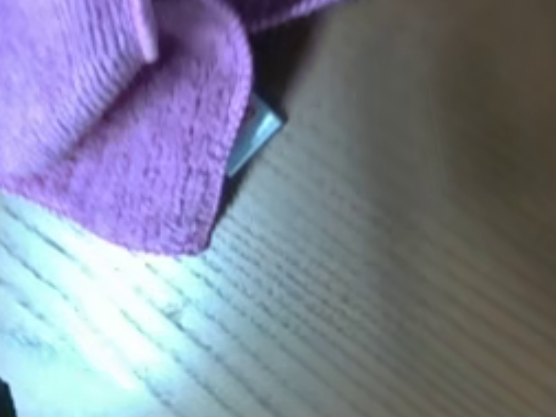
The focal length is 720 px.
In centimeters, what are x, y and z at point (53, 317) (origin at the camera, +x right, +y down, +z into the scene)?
(-6.5, 3.2, 21.0)

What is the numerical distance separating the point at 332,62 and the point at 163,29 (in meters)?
0.04

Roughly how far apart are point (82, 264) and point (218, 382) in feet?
0.17

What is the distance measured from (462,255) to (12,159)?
11.6cm

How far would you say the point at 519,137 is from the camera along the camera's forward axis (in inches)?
6.60

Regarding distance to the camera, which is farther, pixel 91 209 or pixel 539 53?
pixel 91 209

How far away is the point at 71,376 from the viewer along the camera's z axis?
0.21 meters

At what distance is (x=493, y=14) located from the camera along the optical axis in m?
0.16

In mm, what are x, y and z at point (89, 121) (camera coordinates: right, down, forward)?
(-45, -21, 170)

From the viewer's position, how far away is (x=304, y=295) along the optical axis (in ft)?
0.62

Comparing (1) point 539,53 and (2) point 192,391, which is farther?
(2) point 192,391

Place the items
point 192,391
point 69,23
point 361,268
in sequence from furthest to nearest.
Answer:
point 192,391, point 361,268, point 69,23

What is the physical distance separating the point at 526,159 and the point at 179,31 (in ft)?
0.28

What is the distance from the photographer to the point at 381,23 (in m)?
0.17

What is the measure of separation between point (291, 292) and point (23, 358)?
0.09 m

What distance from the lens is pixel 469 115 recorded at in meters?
0.17

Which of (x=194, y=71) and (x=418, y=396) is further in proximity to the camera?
(x=418, y=396)

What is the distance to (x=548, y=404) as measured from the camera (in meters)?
0.18

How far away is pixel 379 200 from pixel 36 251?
3.94 inches

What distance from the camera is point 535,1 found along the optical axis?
0.16 m

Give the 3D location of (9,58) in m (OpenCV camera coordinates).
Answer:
(-0.064, -0.036, 0.168)

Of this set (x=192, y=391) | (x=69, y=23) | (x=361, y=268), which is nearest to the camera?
(x=69, y=23)

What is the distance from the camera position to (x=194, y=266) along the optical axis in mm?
196
